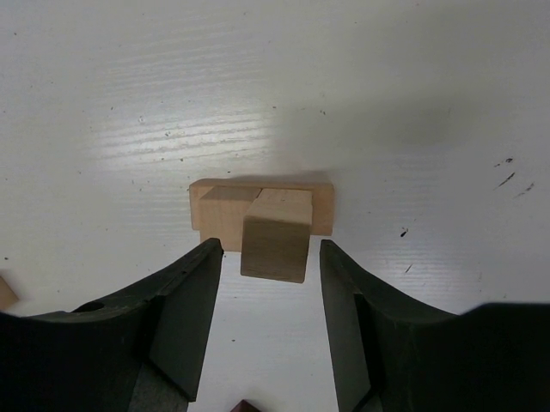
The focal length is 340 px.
camera range to the wood block tower at (260, 210): 155 millimeters.
camera range to point (14, 274): 258 millimeters.
camera range to point (143, 312): 71 millimeters.
camera range to point (215, 143): 213 millimeters.
